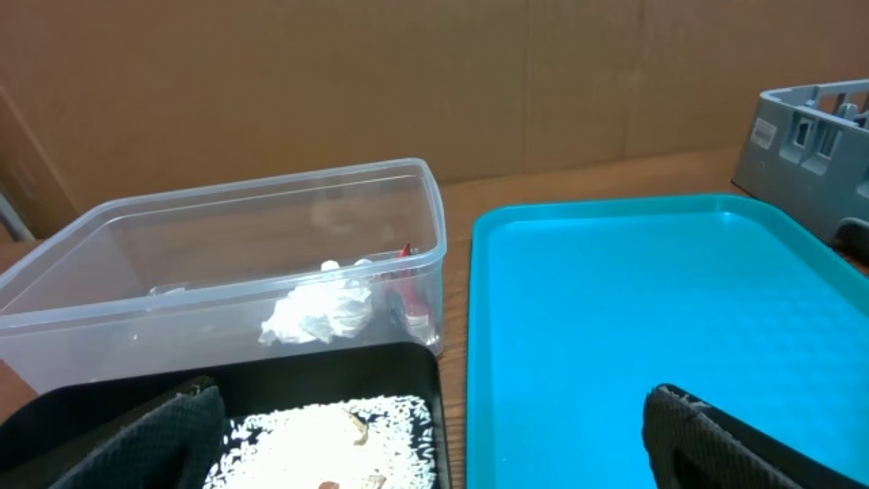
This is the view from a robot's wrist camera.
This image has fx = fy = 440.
Please tell me the depth of the white tissue as seen from the camera. Report lengths in inches. Tell me briefly.
Close to 11.2 inches.

Can u tell how long the white tissue is
Report lengths in inches. Tell me briefly.
Probably 2.5 inches.

What's the depth of the black tray in this frame? Report lengths in inches. Tell me briefly.
It's roughly 11.4 inches from the lens.

